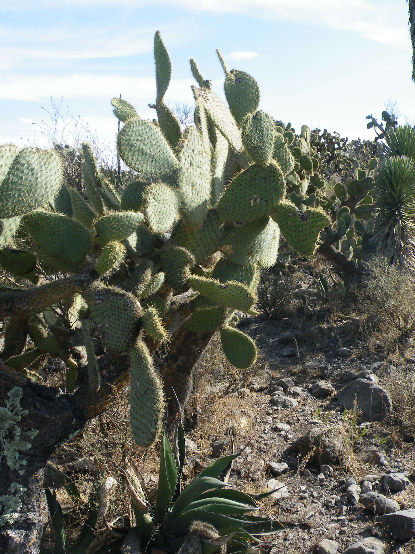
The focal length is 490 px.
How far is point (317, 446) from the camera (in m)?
3.383
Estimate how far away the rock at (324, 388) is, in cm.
454.3
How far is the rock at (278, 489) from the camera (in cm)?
308.6
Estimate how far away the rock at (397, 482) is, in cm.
308.0
